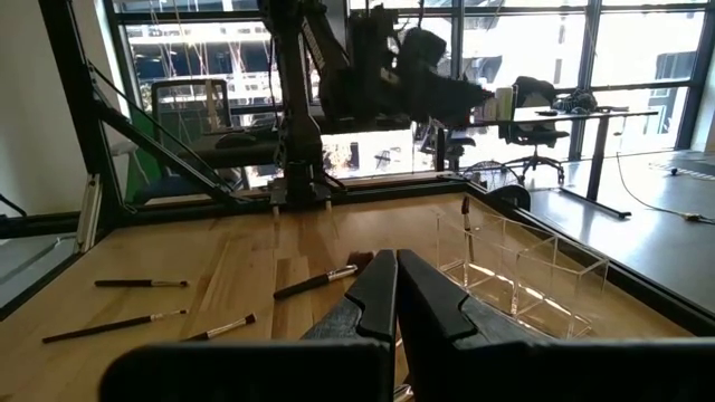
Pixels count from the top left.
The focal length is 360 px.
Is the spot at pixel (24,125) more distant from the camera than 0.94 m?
Yes
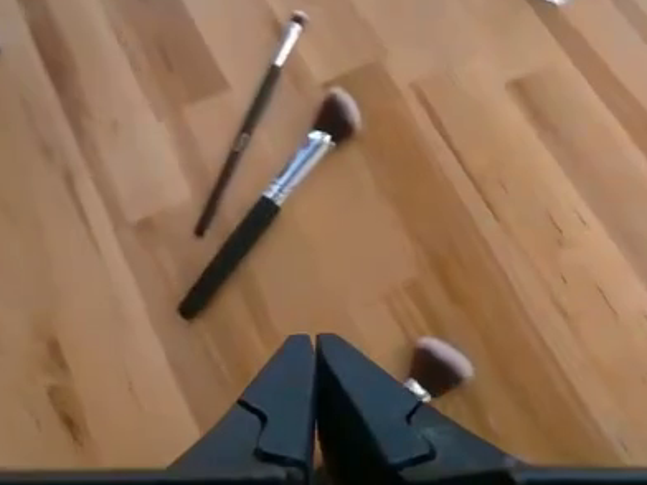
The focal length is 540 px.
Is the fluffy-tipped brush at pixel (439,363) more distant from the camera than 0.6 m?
No
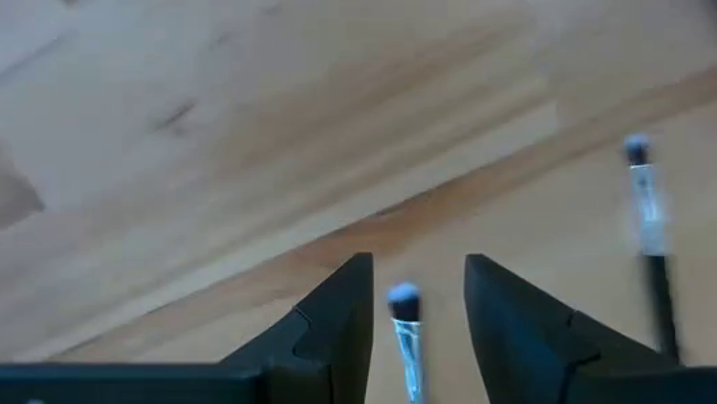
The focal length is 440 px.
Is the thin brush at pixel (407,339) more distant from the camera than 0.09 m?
Yes
